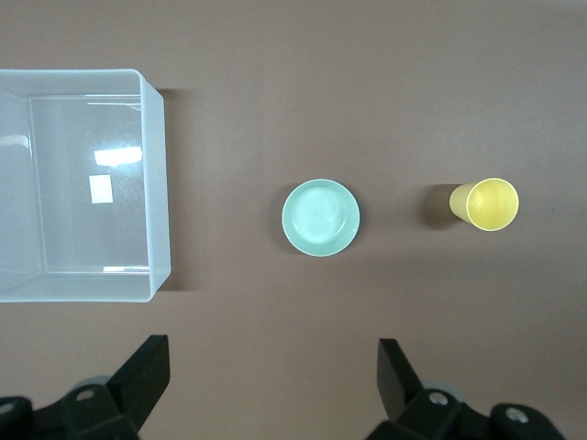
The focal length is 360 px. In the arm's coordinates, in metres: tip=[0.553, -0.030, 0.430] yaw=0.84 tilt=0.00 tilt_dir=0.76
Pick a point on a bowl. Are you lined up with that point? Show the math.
Bowl: pixel (321, 216)
Spot straight below the gripper: (289, 240)
Gap right in the image ≈ 0.052 m
Gap up in the image ≈ 0.035 m
Image right, in the arm's axes = (cos(yaw), sin(yaw)) = (cos(0.84), sin(0.84)) = (0.667, 0.745)
Image up, in the arm's axes = (-sin(yaw), cos(yaw)) = (-0.745, 0.667)
Move = gap right · image right + gap up · image up = 0.052 · (0.667, 0.745) + 0.035 · (-0.745, 0.667) = (0.009, 0.062) m
Target = tip + move = (0.553, -0.030) + (0.009, 0.062) = (0.562, 0.032) m
Distance to move = √(0.009² + 0.062²) = 0.063 m
Lined up (within 0.02 m)? 0.063 ≥ 0.02, so no
